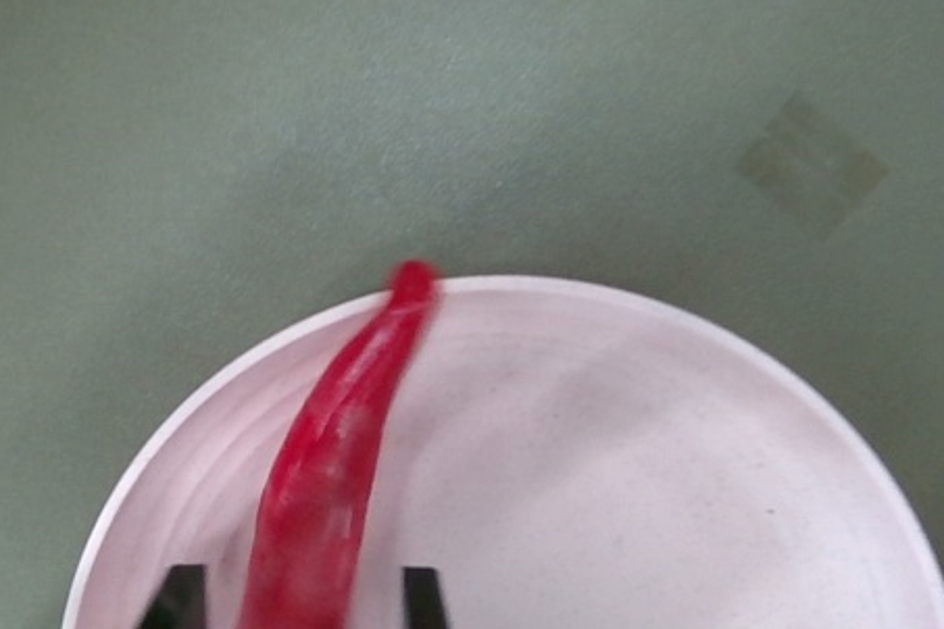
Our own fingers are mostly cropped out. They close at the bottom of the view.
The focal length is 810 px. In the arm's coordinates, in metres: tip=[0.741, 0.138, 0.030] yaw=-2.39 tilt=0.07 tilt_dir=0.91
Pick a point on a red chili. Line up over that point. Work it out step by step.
Red chili: at (315, 496)
Spot straight below the gripper: (315, 564)
Offset right in the picture ≈ 0.001 m
Offset up in the picture ≈ 0.017 m
Picture right, in the arm's axes = (cos(yaw), sin(yaw)) = (cos(-2.39), sin(-2.39)) = (-0.731, -0.683)
Picture up, in the arm's axes = (-sin(yaw), cos(yaw)) = (0.683, -0.731)
Move = offset right × picture right + offset up × picture up = 0.001 × (-0.731, -0.683) + 0.017 × (0.683, -0.731) = (0.011, -0.013) m
Goal = tip + move = (0.741, 0.138) + (0.011, -0.013) = (0.752, 0.125) m
Length of the move = √(0.011² + (-0.013)²) = 0.017 m
Lined up to begin with (within 0.02 m)? 0.017 < 0.02, so yes
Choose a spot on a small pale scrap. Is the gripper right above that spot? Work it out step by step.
Small pale scrap: at (807, 163)
Spot straight below the gripper: (315, 564)
Offset right in the picture ≈ 0.116 m
Offset up in the picture ≈ 0.091 m
Picture right, in the arm's axes = (cos(yaw), sin(yaw)) = (cos(-2.39), sin(-2.39)) = (-0.731, -0.683)
Picture up, in the arm's axes = (-sin(yaw), cos(yaw)) = (0.683, -0.731)
Move = offset right × picture right + offset up × picture up = 0.116 × (-0.731, -0.683) + 0.091 × (0.683, -0.731) = (-0.023, -0.146) m
Goal = tip + move = (0.741, 0.138) + (-0.023, -0.146) = (0.718, -0.008) m
Length of the move = √((-0.023)² + (-0.146)²) = 0.148 m
Lined up (within 0.02 m)? 0.148 ≥ 0.02, so no
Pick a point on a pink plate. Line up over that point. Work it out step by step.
Pink plate: at (640, 505)
Spot straight below the gripper: (315, 564)
Offset right in the picture ≈ 0.077 m
Offset up in the picture ≈ 0.012 m
Picture right, in the arm's axes = (cos(yaw), sin(yaw)) = (cos(-2.39), sin(-2.39)) = (-0.731, -0.683)
Picture up, in the arm's axes = (-sin(yaw), cos(yaw)) = (0.683, -0.731)
Move = offset right × picture right + offset up × picture up = 0.077 × (-0.731, -0.683) + 0.012 × (0.683, -0.731) = (-0.048, -0.061) m
Goal = tip + move = (0.741, 0.138) + (-0.048, -0.061) = (0.693, 0.077) m
Length of the move = √((-0.048)² + (-0.061)²) = 0.078 m
Lined up to begin with (within 0.02 m)? 0.078 ≥ 0.02, so no
